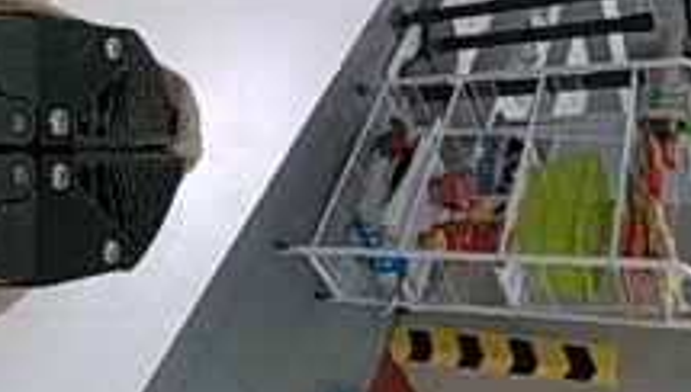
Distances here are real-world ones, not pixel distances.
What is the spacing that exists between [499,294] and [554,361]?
0.900ft

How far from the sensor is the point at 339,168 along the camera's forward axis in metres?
2.26

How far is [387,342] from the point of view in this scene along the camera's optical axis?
8.294 ft

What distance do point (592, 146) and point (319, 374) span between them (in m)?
1.17

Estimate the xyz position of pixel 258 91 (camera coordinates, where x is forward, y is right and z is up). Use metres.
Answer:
(0.679, -0.082, 0.101)

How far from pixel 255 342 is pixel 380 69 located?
1.08m

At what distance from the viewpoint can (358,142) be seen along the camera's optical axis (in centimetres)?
218.0

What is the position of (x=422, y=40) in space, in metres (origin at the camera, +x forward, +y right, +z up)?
(2.752, 0.312, 0.627)

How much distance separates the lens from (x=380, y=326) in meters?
2.48

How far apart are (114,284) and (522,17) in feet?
11.95

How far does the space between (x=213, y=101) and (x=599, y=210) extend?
4.719 ft

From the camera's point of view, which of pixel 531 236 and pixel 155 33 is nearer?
pixel 155 33

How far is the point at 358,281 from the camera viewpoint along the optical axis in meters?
2.19

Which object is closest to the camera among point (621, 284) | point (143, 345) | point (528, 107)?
point (143, 345)

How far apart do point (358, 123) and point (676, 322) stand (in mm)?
1175

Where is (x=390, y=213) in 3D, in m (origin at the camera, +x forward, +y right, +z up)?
(2.249, 0.149, -0.055)

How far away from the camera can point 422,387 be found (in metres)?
2.67

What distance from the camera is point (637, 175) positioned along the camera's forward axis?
5.726ft

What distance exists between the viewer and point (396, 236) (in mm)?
2252

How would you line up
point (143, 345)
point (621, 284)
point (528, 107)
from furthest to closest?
point (528, 107) > point (621, 284) > point (143, 345)

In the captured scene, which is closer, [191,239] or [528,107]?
[191,239]

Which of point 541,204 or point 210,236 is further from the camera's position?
point 541,204

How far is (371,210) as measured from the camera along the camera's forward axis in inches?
87.05
